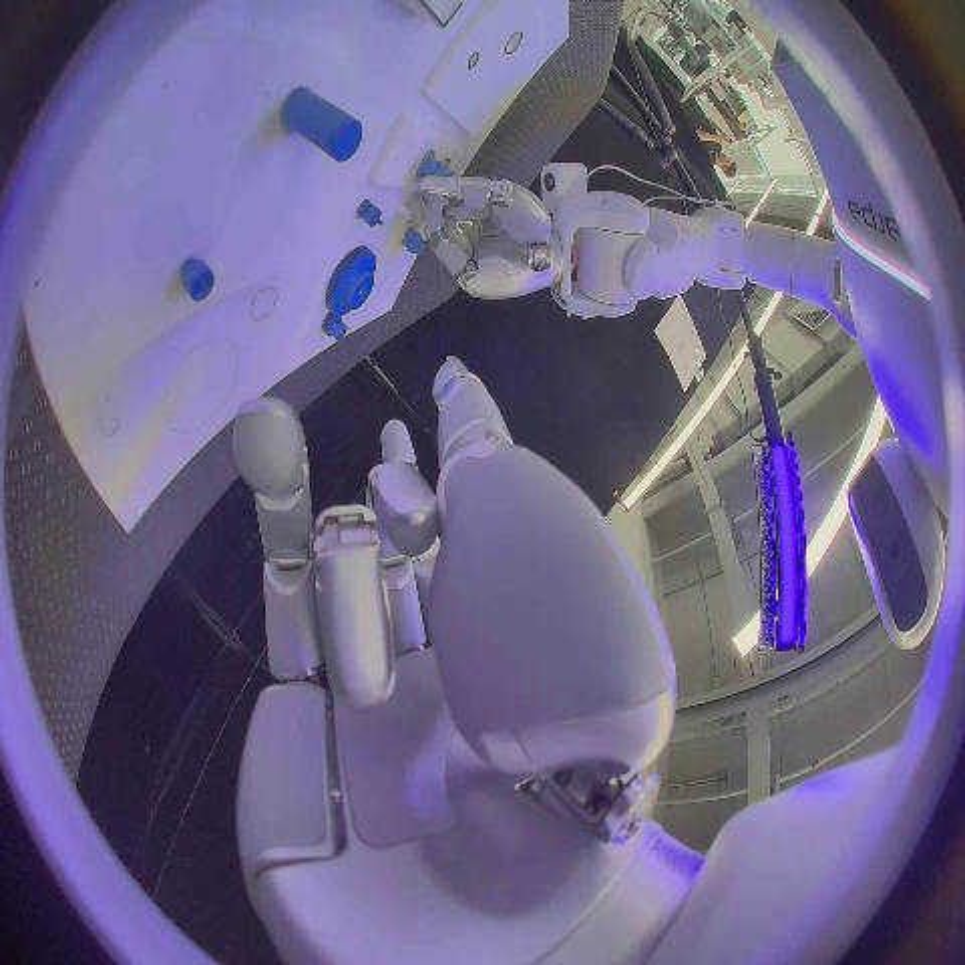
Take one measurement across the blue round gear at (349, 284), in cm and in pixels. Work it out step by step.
Actual size ≈ 5.8 cm
Edge pixels: (335, 315), (367, 250)
Apparent size = √((367 − 335)² + (315 − 250)²) = 72 px
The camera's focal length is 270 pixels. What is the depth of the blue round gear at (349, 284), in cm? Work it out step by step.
Distance from the camera = focal length × actual size ÷ apparent size = 270 × 5.8 ÷ 72 = 21.8 cm
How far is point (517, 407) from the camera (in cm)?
111.7
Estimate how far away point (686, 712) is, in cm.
114.5
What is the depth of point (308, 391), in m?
0.307
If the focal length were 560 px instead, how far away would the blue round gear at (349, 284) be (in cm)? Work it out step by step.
Distance from the camera = focal length × actual size ÷ apparent size = 560 × 5.8 ÷ 72 = 45.1 cm
